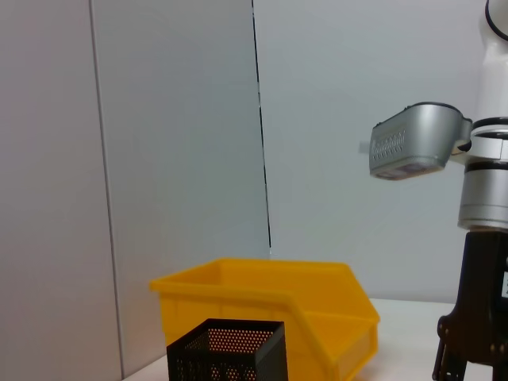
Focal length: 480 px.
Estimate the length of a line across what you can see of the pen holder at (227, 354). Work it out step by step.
Actual size ~ 9.6 cm
Edge pixels: (167, 350), (285, 350)
Apparent size = 285 - 167 = 118 px
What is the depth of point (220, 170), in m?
0.79
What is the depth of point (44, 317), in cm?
49.6
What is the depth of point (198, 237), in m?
0.73
